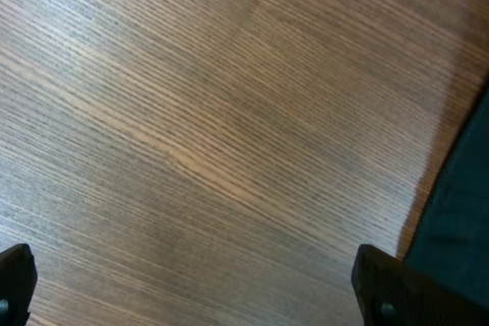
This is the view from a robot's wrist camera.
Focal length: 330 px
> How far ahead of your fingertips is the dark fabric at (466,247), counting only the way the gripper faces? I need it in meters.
0.085 meters
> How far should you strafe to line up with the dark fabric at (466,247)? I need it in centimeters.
right: 17.0 centimeters
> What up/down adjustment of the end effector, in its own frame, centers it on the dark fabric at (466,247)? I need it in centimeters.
down: 7.5 centimeters
